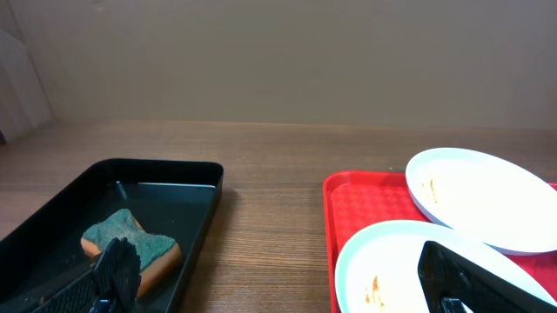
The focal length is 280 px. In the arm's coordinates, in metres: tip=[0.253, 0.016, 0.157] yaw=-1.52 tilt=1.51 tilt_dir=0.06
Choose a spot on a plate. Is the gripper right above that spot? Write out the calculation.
Plate: pixel (381, 250)
Spot straight below the gripper: below the picture
Error right in the picture ~ 0.113 m
Error up in the picture ~ 0.149 m
Picture right, in the arm's axes = (cos(yaw), sin(yaw)) = (cos(-1.52), sin(-1.52)) = (0.051, -0.999)
Picture up, in the arm's axes = (-sin(yaw), cos(yaw)) = (0.999, 0.051)
Move = error right * picture right + error up * picture up = 0.113 * (0.051, -0.999) + 0.149 * (0.999, 0.051) = (0.155, -0.105) m
Target = tip + move = (0.253, 0.016) + (0.155, -0.105) = (0.408, -0.089) m
Length of the move = sqrt(0.155**2 + (-0.105)**2) = 0.187 m
Lined up (within 0.02 m)? 0.187 >= 0.02, so no
